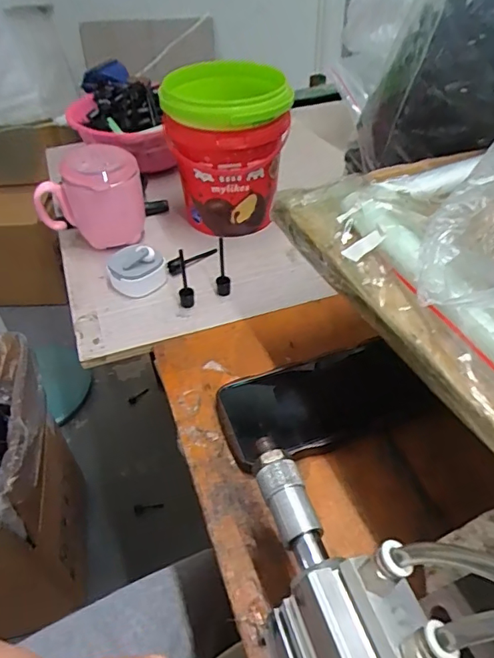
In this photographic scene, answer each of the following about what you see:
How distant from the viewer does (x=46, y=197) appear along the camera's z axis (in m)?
0.599

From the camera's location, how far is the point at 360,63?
2.442 ft

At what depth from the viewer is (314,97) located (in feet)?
3.105

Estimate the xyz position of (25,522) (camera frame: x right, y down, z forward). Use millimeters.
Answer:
(-311, 271, 692)

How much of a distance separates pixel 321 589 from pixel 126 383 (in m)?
1.211

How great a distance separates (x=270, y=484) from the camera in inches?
10.40

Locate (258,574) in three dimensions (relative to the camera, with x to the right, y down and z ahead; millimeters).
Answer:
(7, 150, 300)

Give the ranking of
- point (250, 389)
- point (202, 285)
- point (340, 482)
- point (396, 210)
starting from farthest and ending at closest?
1. point (202, 285)
2. point (250, 389)
3. point (340, 482)
4. point (396, 210)

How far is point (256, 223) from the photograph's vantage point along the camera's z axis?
570mm

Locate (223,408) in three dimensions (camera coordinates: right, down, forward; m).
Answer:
(-0.018, 0.061, 0.383)

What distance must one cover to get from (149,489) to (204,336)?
0.776 metres

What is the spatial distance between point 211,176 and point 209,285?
0.381ft

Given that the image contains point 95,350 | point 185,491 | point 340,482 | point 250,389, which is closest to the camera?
point 340,482

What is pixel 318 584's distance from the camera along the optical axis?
0.204 m

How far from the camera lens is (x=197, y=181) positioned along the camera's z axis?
0.527m

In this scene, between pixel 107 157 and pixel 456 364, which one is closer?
pixel 456 364

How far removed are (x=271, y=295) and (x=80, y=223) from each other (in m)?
0.236

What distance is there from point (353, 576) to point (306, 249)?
0.199 meters

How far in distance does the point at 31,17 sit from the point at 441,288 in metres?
1.513

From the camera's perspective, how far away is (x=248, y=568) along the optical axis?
304 mm

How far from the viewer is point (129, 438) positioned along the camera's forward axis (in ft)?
4.001

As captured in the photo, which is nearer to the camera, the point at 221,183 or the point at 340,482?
the point at 340,482

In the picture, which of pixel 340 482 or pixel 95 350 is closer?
pixel 340 482
